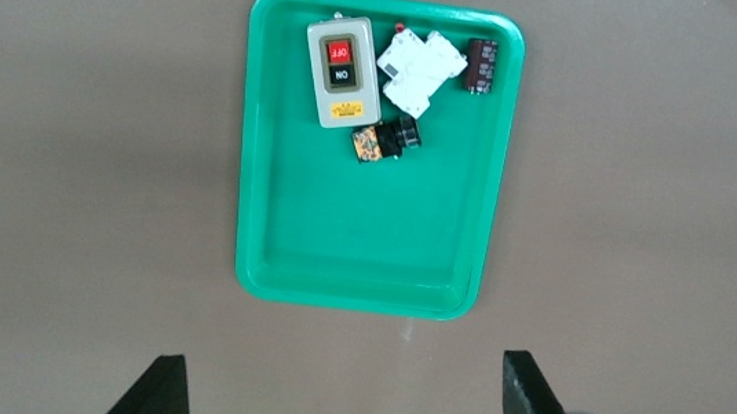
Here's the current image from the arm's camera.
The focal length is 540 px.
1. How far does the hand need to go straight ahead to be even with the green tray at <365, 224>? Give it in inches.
16.6 in.
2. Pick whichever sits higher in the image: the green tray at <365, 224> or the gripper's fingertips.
The green tray at <365, 224>.
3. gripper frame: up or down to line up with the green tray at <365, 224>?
Down.
